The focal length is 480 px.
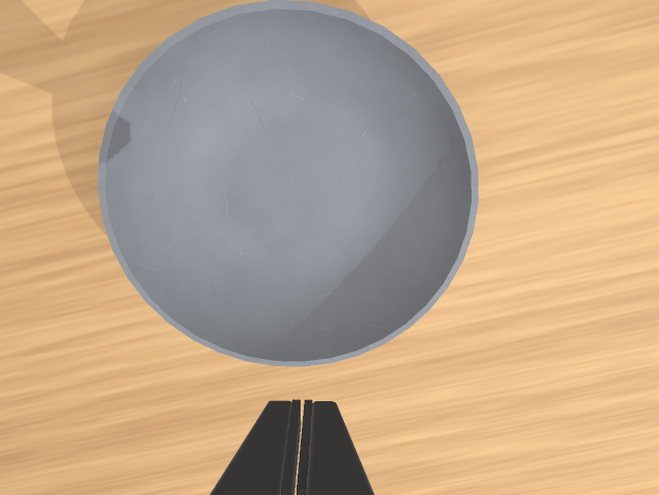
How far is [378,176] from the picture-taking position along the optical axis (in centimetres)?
23.1

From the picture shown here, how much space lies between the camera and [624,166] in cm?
23.6

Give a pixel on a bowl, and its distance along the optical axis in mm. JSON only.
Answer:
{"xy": [287, 183], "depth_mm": 231}

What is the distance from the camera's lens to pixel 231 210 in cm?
23.6

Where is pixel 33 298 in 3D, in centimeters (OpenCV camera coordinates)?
(-16.0, 2.8, 25.6)

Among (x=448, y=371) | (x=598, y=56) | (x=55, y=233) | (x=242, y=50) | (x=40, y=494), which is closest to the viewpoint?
(x=242, y=50)

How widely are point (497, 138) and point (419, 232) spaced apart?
5.9 cm

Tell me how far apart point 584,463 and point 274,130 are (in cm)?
29.1

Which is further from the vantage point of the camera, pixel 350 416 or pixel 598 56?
pixel 350 416

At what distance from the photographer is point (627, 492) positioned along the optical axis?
1.064 feet

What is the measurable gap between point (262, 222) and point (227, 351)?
0.07 metres

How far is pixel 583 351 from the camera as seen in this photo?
0.914 feet

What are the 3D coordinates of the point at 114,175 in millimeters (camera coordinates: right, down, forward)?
(-90, -30, 198)

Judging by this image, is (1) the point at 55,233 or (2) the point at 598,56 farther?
(1) the point at 55,233

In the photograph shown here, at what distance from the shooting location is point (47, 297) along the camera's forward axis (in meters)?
0.26

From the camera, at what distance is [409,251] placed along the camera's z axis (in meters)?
0.23

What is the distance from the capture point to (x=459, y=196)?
20.8 centimetres

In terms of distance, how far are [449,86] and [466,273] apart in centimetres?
9.8
